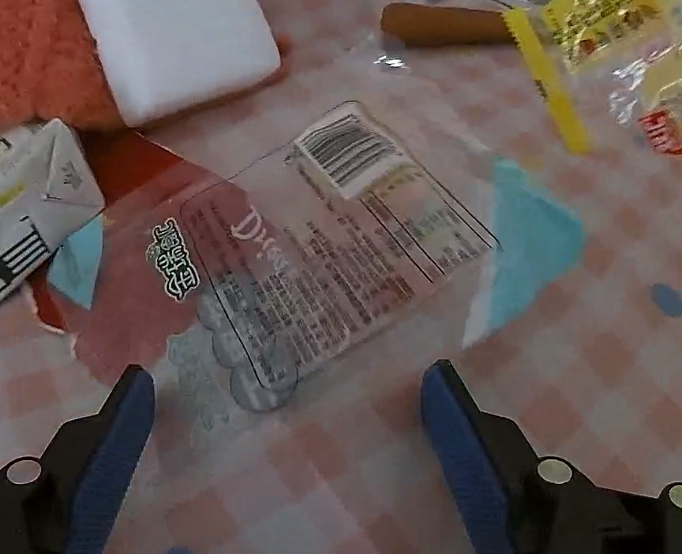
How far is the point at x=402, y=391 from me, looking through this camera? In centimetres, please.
Approximately 12.4 centimetres
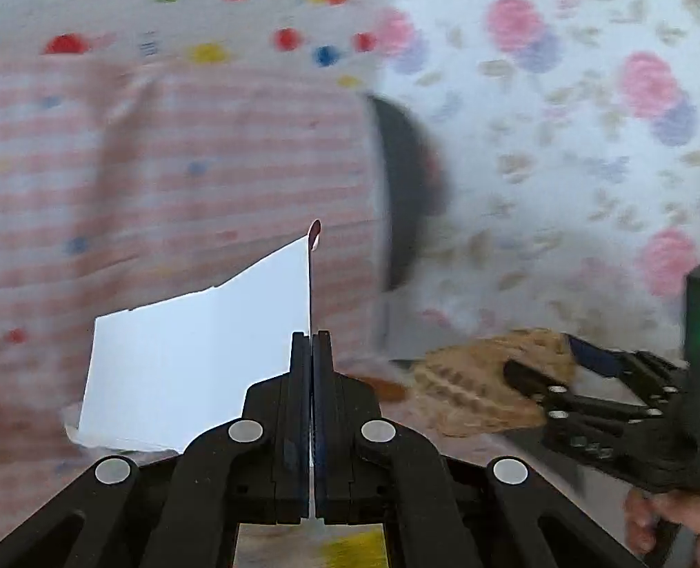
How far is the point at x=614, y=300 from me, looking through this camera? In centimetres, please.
Approximately 60.0 centimetres
